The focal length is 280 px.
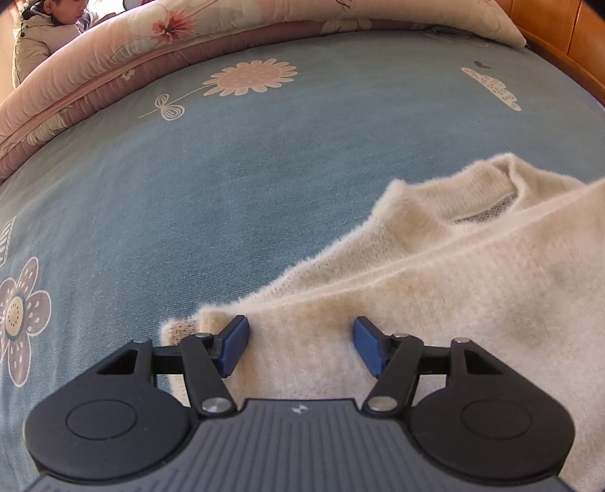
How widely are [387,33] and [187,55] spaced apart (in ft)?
1.399

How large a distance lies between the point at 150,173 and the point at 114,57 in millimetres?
361

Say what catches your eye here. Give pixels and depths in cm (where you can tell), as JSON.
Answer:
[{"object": "blue flowered bedsheet", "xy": [227, 170], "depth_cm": 25.3}, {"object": "cream fuzzy sweater", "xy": [453, 273], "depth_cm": 14.7}, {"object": "cuff", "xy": [181, 329]}, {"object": "folded pink floral quilt", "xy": [114, 75], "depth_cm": 39.9}, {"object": "beige jacket", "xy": [38, 33]}]

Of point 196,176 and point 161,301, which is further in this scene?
point 196,176

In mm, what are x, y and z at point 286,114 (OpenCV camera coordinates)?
(-15, -161, 293)

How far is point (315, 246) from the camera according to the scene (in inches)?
7.90

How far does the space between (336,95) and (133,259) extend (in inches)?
11.44

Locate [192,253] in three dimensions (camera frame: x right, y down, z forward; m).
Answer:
(-0.083, -0.002, 0.209)

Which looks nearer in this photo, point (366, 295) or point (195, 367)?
point (195, 367)

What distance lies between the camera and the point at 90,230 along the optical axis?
9.52 inches

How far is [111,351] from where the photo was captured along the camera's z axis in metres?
0.174

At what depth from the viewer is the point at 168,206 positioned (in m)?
0.239

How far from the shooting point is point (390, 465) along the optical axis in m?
0.042

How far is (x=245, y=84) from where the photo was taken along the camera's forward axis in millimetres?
353

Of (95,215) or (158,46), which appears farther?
(158,46)

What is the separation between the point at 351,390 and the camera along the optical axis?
12.6cm

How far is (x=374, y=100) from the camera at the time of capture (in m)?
0.295

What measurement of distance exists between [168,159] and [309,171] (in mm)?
162
